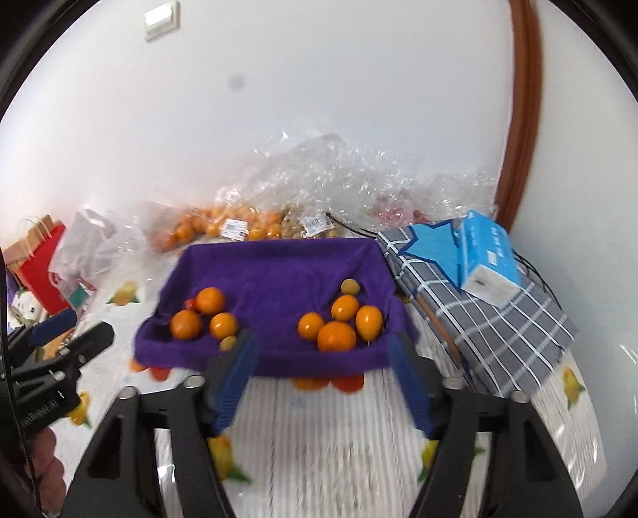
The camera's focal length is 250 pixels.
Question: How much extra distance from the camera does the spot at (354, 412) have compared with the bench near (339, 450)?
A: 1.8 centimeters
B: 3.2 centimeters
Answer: B

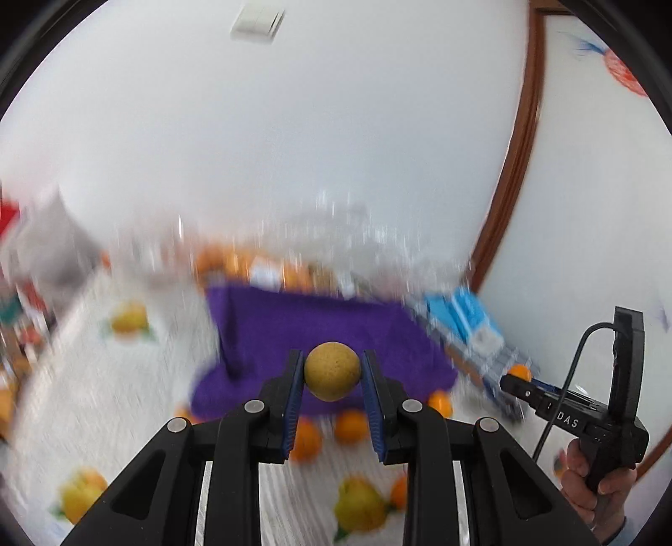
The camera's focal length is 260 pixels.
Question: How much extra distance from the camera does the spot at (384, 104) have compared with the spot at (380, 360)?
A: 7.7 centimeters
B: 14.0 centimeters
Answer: A

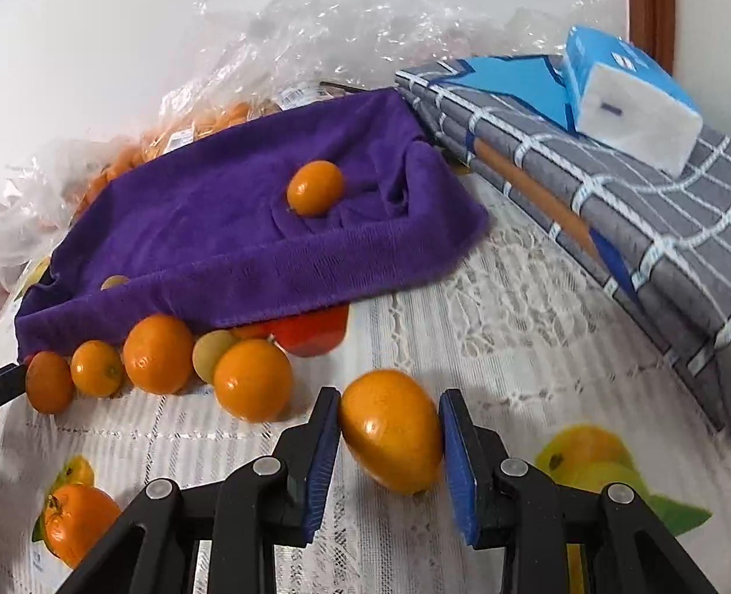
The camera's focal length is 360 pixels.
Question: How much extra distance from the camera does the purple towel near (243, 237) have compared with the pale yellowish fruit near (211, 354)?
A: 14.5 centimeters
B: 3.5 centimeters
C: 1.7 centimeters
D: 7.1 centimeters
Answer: D

